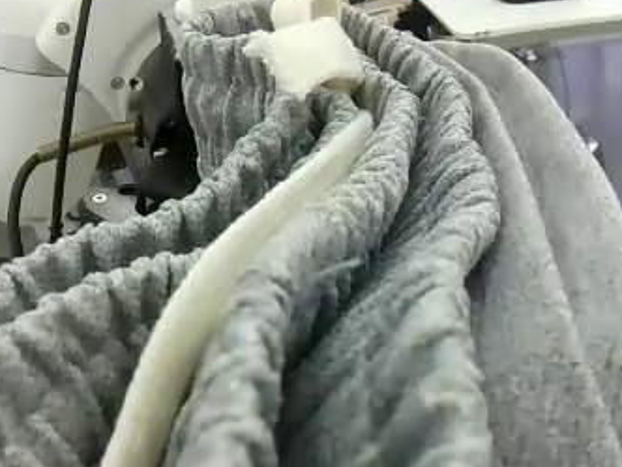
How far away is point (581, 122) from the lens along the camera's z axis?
9.798ft

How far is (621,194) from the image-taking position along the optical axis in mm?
2396

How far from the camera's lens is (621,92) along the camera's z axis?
10.503 feet

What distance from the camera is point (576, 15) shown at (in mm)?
1584

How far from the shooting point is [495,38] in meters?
1.569
